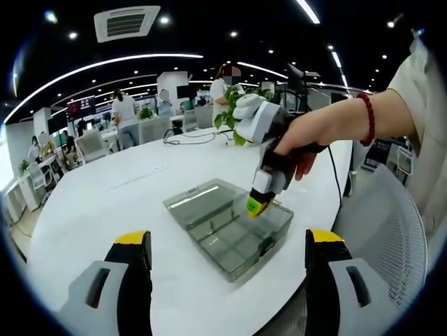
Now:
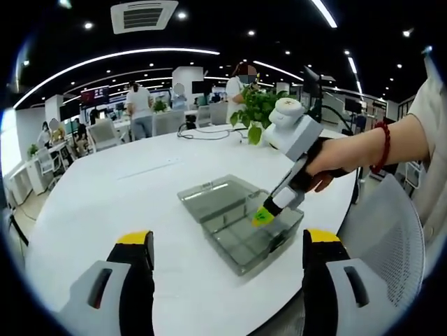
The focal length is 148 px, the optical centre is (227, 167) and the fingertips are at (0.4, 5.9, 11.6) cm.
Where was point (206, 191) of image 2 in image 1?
[192, 197]
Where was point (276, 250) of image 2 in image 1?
[267, 253]
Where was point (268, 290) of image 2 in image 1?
[260, 296]
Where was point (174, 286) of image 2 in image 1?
[167, 296]
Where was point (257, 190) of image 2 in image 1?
[243, 192]
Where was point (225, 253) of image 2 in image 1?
[213, 260]
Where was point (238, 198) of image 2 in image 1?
[224, 202]
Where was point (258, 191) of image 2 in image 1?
[245, 193]
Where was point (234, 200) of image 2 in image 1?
[220, 204]
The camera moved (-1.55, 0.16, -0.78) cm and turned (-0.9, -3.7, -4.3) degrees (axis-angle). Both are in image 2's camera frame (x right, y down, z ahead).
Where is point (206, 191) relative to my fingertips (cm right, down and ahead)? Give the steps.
Same point in image 1: (192, 197)
Lens distortion: small
Corrected for the turn = (192, 197) rotated by (0.9, 3.7, 4.3) degrees = (200, 192)
Disparity in x = 200 − 206 = -6 px, too small to triangulate
Depth ≈ 34.7 cm
Right of the camera ≈ -5.0 cm
Down from the camera ≈ 5.8 cm
From the fingertips = (right, down, depth) − fingertips = (-5.0, 5.8, 34.7) − (0.4, 5.9, 11.6) = (-5.4, -0.1, 23.1) cm
Between the fingers? no
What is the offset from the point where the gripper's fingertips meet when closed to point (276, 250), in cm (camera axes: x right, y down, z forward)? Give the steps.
Same point in image 1: (267, 253)
Lens distortion: too large to triangulate
Depth ≈ 22.0 cm
Right of the camera ≈ 8.8 cm
Down from the camera ≈ 14.7 cm
From the fingertips = (right, down, depth) − fingertips = (8.8, 14.7, 22.0) − (0.4, 5.9, 11.6) = (8.4, 8.8, 10.4) cm
Between the fingers? no
